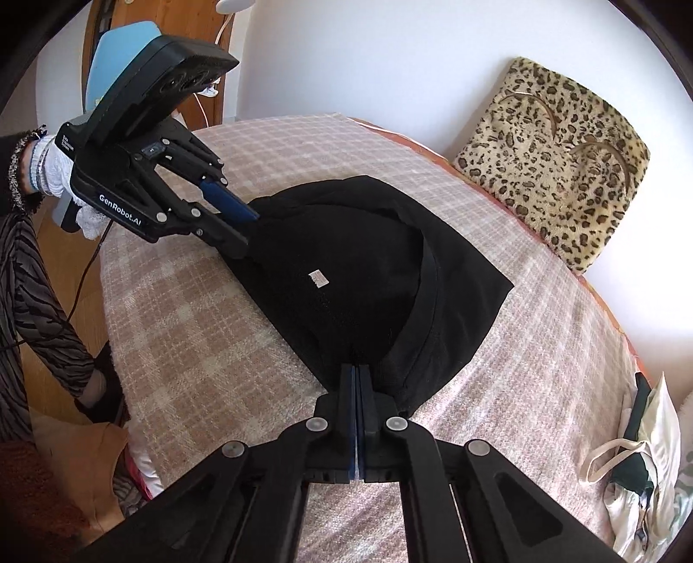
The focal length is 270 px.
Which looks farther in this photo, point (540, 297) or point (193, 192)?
point (540, 297)

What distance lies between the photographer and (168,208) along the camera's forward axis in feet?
0.423

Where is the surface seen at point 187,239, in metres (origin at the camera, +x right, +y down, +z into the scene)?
(-0.146, -0.056, 0.202)

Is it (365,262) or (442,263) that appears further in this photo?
(442,263)

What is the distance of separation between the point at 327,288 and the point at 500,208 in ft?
1.352

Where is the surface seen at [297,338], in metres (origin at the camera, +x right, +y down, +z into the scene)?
(-0.034, 0.024, 0.168)

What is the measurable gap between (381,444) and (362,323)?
100 mm

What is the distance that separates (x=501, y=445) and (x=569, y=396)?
12.5 cm

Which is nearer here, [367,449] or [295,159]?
[367,449]

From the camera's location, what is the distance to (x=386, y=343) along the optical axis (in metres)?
0.157

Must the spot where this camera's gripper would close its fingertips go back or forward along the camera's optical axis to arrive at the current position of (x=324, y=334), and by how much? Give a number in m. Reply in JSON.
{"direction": "forward", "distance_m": 0.033}

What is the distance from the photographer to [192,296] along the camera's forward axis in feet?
0.574

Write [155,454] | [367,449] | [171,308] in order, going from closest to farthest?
1. [367,449]
2. [155,454]
3. [171,308]

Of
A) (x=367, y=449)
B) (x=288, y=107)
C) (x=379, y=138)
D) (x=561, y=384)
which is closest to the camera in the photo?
(x=367, y=449)

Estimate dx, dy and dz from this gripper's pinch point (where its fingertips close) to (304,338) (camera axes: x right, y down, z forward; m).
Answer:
(-0.030, -0.014, 0.038)

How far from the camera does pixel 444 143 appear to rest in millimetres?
570

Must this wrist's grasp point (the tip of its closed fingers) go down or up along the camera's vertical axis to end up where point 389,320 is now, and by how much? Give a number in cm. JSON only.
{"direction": "up", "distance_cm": 2.5}

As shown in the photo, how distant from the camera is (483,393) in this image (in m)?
0.190

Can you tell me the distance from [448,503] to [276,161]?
411 mm

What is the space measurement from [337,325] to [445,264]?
13.0cm

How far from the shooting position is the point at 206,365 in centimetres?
14.9

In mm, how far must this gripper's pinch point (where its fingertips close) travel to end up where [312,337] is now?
46

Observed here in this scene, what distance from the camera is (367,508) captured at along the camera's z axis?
0.126 metres

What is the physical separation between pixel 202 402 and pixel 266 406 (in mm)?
40

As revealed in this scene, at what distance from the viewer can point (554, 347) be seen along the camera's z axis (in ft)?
0.782

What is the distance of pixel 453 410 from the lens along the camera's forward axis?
6.96 inches

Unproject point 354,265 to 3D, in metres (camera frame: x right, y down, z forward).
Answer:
(0.003, -0.028, 0.200)
